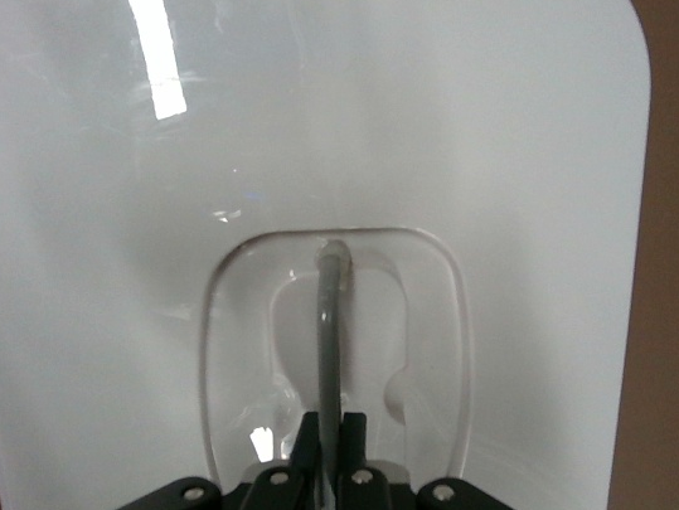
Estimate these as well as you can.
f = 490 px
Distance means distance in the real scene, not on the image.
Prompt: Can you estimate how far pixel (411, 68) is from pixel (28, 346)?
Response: Around 0.175 m.

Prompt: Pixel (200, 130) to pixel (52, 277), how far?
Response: Around 0.077 m.

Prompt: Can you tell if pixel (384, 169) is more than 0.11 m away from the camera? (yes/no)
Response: Yes.

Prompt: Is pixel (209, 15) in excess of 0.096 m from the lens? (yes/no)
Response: Yes.

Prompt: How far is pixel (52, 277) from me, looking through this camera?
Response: Around 0.183 m.

